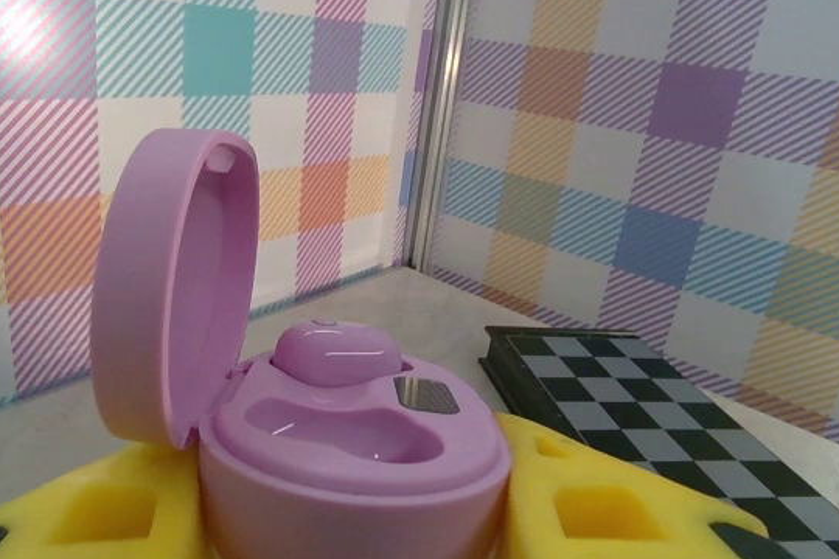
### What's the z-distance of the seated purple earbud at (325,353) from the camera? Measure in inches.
3.3 inches

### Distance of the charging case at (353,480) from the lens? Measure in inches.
2.4 inches

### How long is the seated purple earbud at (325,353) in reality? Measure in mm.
19 millimetres

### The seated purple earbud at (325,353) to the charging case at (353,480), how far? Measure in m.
0.026 metres

